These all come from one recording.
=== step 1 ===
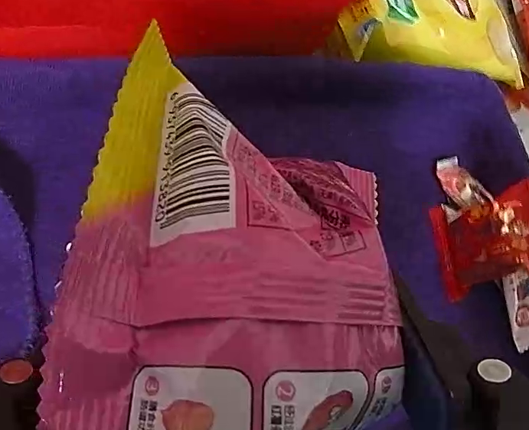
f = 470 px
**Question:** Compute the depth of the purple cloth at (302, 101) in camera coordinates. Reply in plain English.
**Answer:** Judging by eye, the purple cloth at (302, 101) is 23.6 centimeters from the camera.

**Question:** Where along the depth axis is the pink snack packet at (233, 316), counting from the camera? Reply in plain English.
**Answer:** Relative to the camera, the pink snack packet at (233, 316) sits at a depth of 7.5 centimeters.

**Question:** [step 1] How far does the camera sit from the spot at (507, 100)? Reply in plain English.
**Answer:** The camera sees the spot at (507, 100) at a depth of 34.1 centimeters.

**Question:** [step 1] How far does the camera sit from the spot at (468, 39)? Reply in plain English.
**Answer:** Along the camera's viewing axis, the spot at (468, 39) is 28.5 centimeters out.

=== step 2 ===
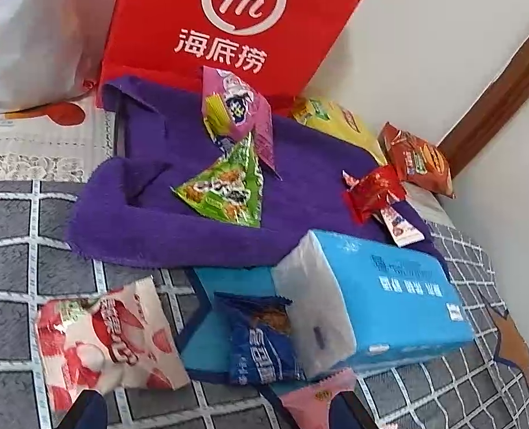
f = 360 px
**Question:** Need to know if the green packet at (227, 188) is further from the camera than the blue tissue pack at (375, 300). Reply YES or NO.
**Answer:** YES

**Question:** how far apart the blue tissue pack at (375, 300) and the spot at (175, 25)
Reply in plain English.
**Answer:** The real-world distance between the blue tissue pack at (375, 300) and the spot at (175, 25) is approximately 30.2 centimeters.

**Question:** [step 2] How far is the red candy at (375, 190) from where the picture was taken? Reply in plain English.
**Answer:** The range from the camera to the red candy at (375, 190) is 37.4 centimeters.

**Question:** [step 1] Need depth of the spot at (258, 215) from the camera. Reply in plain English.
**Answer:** The distance between the lens and the spot at (258, 215) is 8.7 centimeters.

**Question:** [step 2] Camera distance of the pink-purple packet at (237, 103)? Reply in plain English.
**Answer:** The depth at the pink-purple packet at (237, 103) is 32.6 centimeters.

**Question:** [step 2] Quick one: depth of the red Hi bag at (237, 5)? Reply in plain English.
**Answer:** The red Hi bag at (237, 5) is at a depth of 31.4 centimeters.

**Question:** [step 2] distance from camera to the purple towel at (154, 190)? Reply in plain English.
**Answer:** The distance between the lens and the purple towel at (154, 190) is 26.5 centimeters.

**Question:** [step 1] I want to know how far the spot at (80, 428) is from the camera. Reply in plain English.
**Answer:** The spot at (80, 428) is at a depth of 6.6 centimeters.

